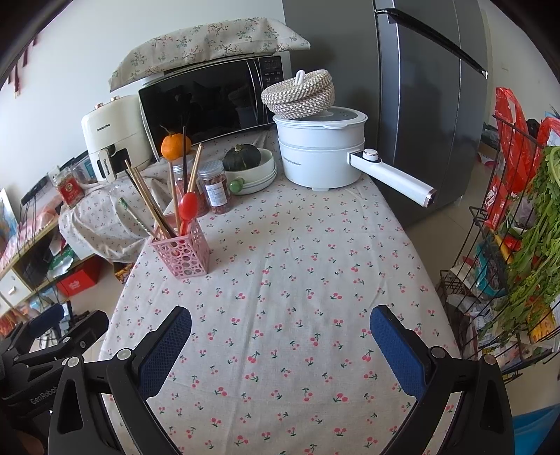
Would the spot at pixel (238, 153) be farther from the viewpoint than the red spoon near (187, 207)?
Yes
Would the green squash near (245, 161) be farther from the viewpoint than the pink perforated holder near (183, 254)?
Yes
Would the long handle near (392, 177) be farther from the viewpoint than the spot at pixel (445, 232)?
No
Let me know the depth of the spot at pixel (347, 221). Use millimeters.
The spot at pixel (347, 221) sits about 432 mm away.
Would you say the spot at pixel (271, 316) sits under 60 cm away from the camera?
Yes
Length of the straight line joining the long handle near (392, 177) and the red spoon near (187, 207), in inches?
Close to 14.3 in.
